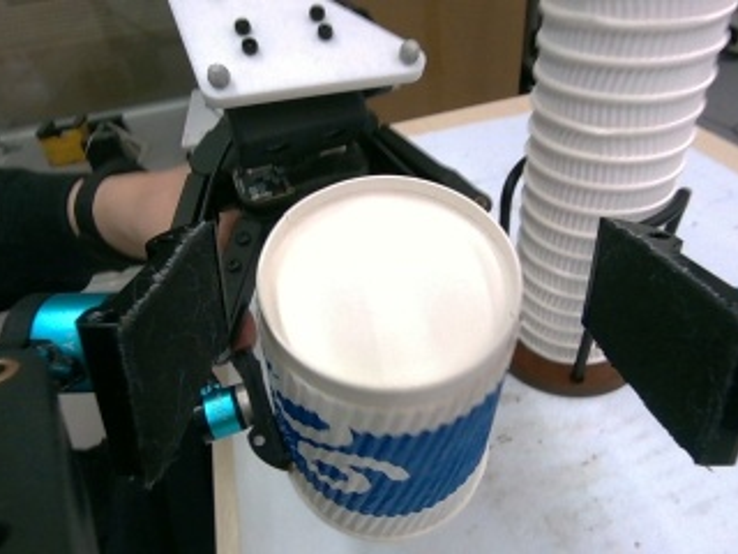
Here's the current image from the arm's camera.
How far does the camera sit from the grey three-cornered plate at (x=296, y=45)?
~133 mm
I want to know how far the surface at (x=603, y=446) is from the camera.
~294 mm
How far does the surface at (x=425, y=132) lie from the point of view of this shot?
~634 mm
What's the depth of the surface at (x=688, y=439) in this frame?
~80 mm
